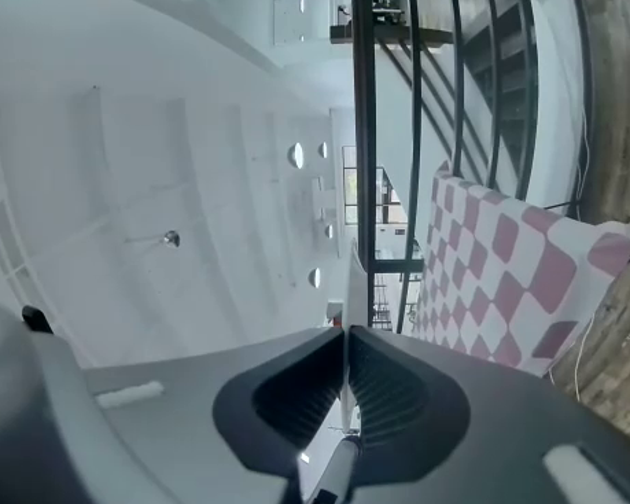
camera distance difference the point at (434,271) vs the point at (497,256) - 0.400 metres
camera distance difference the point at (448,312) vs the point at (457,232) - 0.076 metres
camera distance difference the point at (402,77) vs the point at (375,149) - 0.843 metres
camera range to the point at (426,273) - 0.822 metres
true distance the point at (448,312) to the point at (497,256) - 0.329 metres
